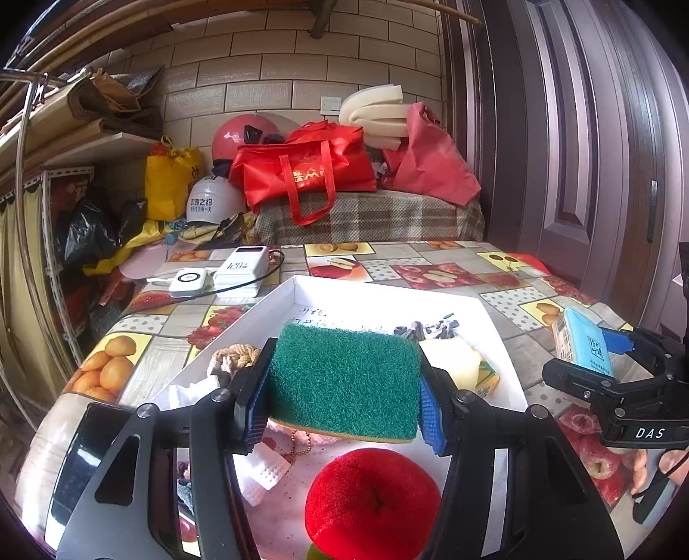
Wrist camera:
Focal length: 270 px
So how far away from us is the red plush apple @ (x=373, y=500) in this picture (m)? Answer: 0.088 m
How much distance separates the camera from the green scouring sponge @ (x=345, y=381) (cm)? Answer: 9.1 cm
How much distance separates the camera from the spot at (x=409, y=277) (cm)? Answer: 46.4 cm
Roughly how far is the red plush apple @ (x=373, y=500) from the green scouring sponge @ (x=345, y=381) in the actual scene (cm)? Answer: 6.3 cm
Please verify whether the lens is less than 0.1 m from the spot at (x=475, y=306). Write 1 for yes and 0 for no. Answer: 0
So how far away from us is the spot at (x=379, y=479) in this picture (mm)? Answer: 98 mm
